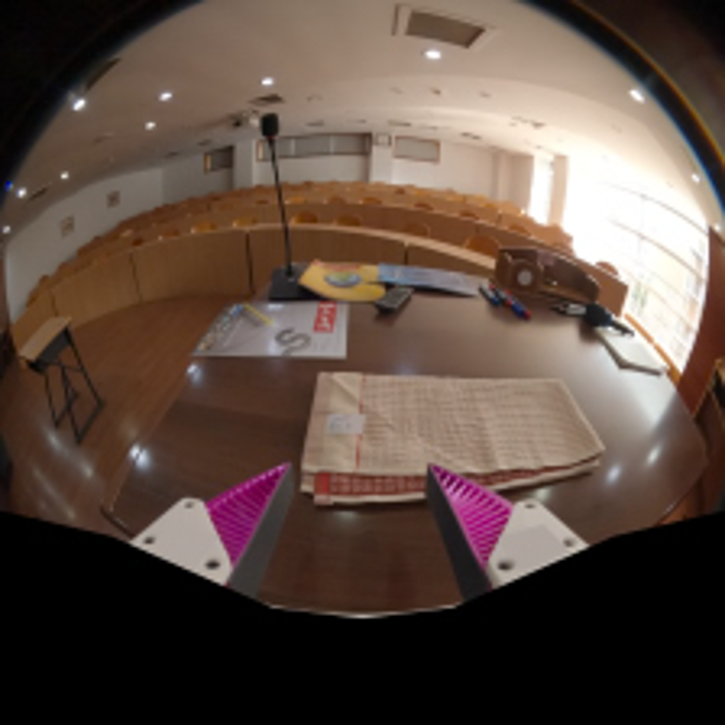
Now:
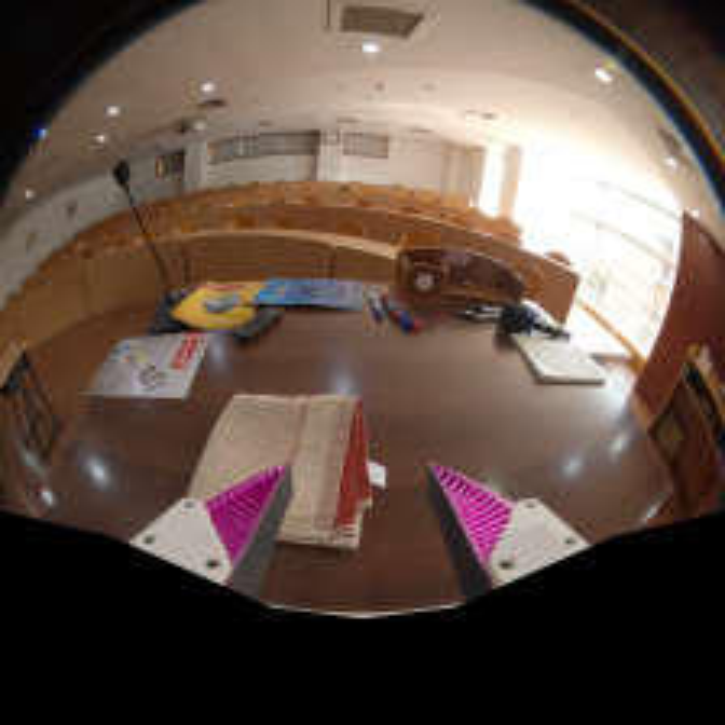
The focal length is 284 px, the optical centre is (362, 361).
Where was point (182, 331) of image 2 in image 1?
[312, 300]
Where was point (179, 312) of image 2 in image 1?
[304, 282]
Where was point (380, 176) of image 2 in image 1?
[432, 180]
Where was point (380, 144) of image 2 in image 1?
[430, 147]
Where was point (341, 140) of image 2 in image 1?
[393, 143]
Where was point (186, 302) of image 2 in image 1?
[306, 275]
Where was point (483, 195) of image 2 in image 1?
[533, 203]
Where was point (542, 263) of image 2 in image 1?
[596, 273]
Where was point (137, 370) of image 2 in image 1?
[269, 332]
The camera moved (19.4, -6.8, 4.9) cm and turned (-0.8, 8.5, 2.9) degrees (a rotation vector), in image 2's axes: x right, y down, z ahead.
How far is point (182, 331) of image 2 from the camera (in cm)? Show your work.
Match in image 1: (312, 300)
Lens distortion: too large to triangulate
Estimated depth ≈ 54.4 cm
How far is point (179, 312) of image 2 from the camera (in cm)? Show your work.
Match in image 1: (304, 282)
Lens distortion: too large to triangulate
Estimated depth ≈ 55.6 cm
